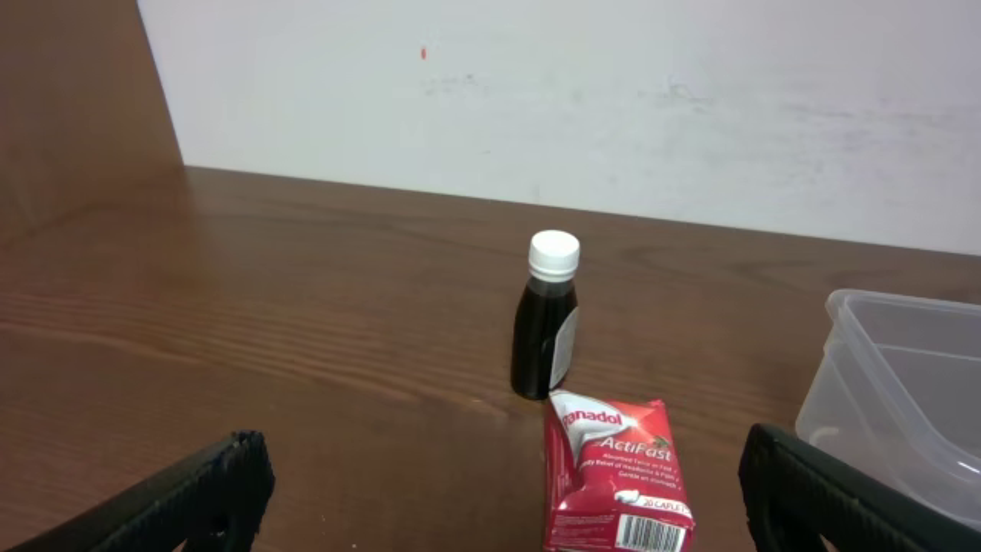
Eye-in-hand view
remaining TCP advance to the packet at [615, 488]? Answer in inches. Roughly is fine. 4 in.
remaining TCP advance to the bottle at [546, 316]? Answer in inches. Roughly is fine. 8 in.
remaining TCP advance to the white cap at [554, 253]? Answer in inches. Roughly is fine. 8 in.
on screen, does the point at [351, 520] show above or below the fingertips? Below.
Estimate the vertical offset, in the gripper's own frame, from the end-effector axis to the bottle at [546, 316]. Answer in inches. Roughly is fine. Down 3 in.
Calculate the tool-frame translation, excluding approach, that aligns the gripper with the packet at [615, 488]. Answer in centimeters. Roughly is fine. Right 6 cm, then down 12 cm.
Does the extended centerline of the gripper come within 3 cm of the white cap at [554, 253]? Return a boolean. False
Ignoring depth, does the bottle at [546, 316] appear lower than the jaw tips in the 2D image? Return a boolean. False.
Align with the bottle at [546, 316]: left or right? Right.
